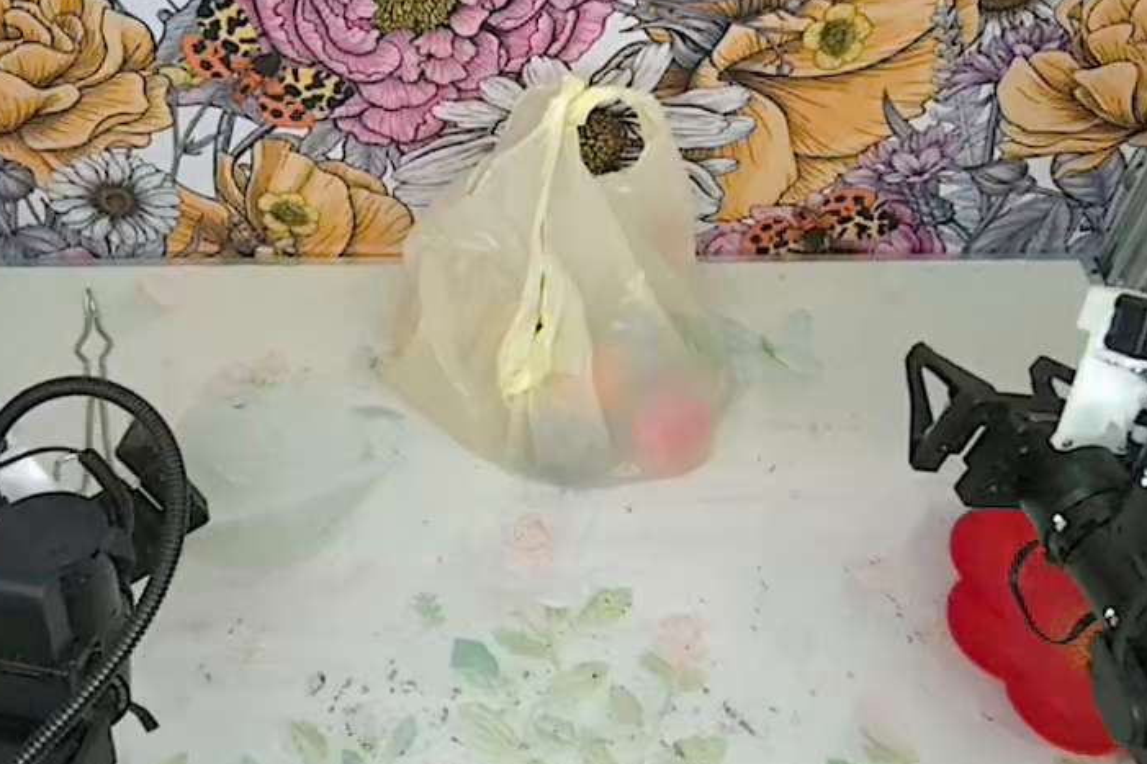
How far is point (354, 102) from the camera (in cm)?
112.8
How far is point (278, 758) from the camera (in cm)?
92.1
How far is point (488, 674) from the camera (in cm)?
96.0
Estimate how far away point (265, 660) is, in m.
0.969
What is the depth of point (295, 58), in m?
1.096
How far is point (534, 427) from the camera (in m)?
1.007
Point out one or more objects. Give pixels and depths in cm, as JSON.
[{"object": "translucent yellowish plastic bag", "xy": [558, 314], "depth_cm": 93.1}]
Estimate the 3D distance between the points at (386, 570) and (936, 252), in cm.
67.5
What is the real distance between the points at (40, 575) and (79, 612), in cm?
3.6
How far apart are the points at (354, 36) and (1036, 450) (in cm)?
66.5
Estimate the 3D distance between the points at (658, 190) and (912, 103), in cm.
34.2
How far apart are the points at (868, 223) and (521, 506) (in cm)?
48.5
